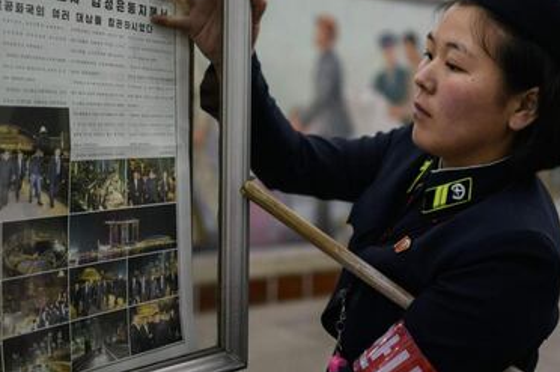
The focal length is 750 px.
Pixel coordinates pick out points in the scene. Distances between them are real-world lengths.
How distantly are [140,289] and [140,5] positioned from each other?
1.35ft

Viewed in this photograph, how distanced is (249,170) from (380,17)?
5598 millimetres

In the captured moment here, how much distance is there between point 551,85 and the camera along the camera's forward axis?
1.18 meters

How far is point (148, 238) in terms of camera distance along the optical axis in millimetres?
1122

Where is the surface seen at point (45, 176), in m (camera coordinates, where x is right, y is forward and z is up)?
(-0.30, 1.00, 0.01)

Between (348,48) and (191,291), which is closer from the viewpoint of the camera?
(191,291)

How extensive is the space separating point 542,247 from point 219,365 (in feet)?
1.70

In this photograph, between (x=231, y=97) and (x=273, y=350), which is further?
(x=273, y=350)

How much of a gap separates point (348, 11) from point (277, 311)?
2.56 meters

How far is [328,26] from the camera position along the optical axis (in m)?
6.21

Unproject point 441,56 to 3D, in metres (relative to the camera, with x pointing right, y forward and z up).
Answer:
(0.26, 1.21, 0.21)

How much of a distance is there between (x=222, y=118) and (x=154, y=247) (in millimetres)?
230

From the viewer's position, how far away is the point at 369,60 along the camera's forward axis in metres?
6.50

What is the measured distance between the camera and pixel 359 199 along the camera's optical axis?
148 cm

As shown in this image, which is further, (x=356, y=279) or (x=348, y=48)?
(x=348, y=48)

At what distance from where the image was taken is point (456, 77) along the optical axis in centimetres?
118

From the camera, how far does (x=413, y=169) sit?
138 cm

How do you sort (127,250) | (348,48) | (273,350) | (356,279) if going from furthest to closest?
(348,48)
(273,350)
(356,279)
(127,250)

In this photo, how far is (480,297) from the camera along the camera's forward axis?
103cm

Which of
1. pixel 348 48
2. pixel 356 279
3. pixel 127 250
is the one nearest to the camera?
pixel 127 250

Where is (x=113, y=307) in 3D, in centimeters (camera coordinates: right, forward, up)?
(-23, 108, -17)

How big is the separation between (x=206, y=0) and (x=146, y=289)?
1.48ft

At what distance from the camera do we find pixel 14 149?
3.16 feet
